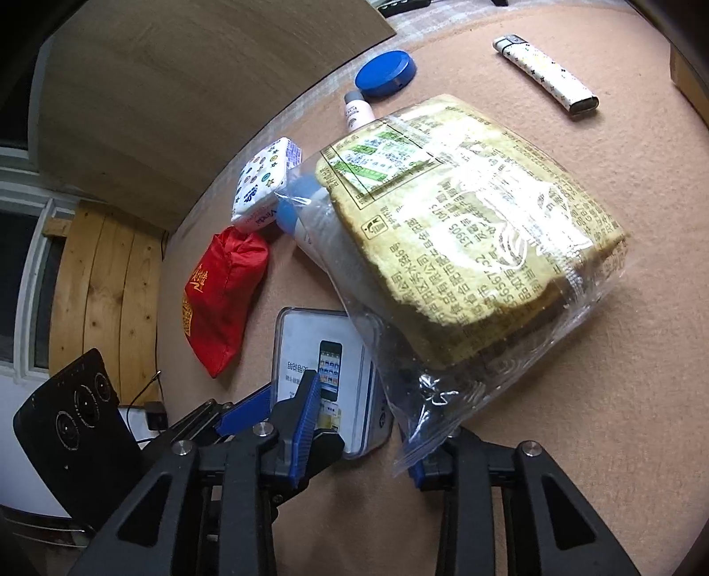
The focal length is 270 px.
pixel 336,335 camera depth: 5.0 in.
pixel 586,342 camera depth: 3.1 in.
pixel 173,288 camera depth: 16.3 in.
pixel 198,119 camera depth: 9.9 in.
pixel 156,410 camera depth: 15.4 in.
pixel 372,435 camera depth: 4.5 in.
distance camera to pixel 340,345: 4.8 in.
